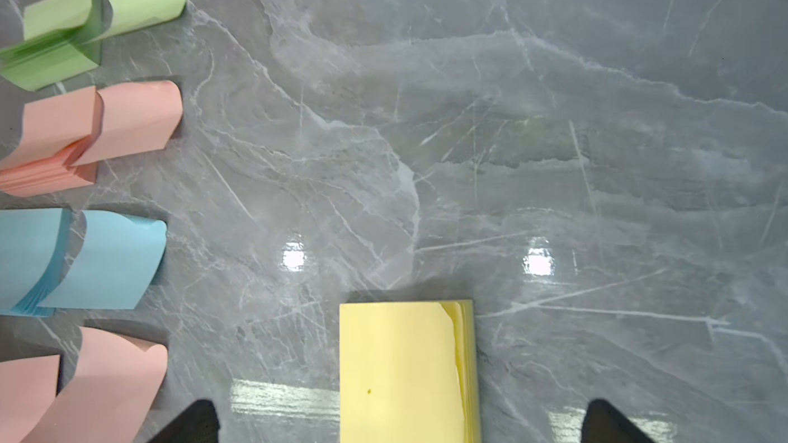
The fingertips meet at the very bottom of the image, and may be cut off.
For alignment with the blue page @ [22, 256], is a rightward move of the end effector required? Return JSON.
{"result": false}
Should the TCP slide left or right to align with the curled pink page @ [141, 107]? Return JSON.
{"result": "left"}
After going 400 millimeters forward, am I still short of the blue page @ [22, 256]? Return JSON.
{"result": false}
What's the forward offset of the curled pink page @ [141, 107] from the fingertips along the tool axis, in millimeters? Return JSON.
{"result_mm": 233}
